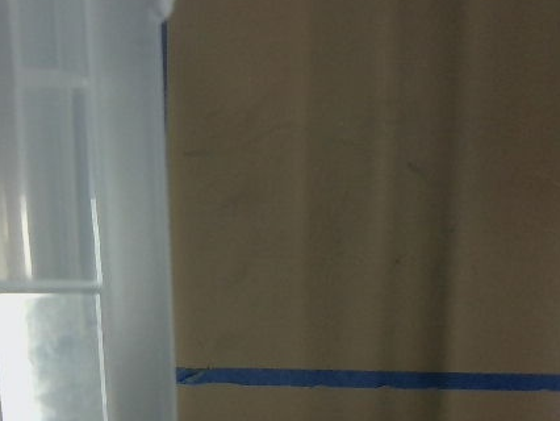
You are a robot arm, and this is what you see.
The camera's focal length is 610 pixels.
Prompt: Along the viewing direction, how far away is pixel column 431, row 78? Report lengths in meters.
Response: 0.313 m

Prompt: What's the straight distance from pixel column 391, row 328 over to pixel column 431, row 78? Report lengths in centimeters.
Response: 13.1 cm

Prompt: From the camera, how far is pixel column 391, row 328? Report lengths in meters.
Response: 0.331 m

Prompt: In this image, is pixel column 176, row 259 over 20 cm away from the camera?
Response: Yes

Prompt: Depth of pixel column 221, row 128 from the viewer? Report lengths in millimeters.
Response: 311 mm

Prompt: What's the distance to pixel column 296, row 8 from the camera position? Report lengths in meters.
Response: 0.305 m

